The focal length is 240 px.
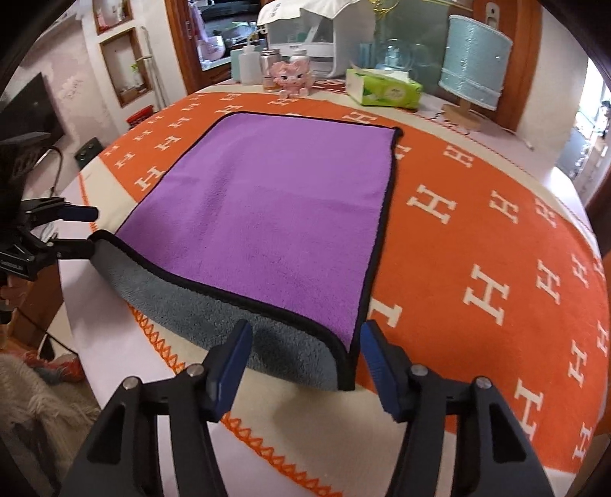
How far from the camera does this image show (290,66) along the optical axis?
0.353 metres

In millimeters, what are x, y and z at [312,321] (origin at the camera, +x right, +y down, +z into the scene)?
(3, 33, 131)

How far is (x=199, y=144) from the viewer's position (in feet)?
0.968

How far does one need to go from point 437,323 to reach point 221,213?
0.691 feet

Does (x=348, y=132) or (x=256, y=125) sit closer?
(x=348, y=132)

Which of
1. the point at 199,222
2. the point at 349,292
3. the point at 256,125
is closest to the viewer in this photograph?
the point at 349,292

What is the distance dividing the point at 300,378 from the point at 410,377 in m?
0.071

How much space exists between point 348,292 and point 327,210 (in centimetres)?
8.1

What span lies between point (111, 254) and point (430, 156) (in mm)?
395

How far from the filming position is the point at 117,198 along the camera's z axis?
264mm

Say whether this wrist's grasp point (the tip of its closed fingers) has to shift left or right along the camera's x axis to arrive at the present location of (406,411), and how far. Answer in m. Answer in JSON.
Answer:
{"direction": "right", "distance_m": 0.032}

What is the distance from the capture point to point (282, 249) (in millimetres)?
186

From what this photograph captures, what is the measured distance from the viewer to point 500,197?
0.222 metres

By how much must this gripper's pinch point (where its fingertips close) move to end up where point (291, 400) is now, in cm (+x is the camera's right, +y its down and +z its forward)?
(-1.0, 5.0, 0.1)

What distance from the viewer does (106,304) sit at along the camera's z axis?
17.1 centimetres

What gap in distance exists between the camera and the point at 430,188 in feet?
0.744

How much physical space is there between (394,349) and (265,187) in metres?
0.196

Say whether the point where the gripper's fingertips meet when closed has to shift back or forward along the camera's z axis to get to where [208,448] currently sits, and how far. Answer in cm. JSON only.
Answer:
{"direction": "back", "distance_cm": 8.5}

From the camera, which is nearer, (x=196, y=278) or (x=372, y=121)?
(x=196, y=278)

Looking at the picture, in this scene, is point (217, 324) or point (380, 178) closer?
point (217, 324)

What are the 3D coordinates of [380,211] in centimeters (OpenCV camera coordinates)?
(6.8, -4.7, 20.3)

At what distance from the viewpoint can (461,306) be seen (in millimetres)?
154

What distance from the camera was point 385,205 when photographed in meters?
0.207

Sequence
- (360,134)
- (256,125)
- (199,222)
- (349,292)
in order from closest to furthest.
1. (349,292)
2. (199,222)
3. (360,134)
4. (256,125)

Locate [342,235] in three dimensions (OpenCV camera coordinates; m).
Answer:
(0.030, -0.023, 0.190)

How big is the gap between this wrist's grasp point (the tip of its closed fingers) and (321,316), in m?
0.027

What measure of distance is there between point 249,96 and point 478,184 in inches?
19.82
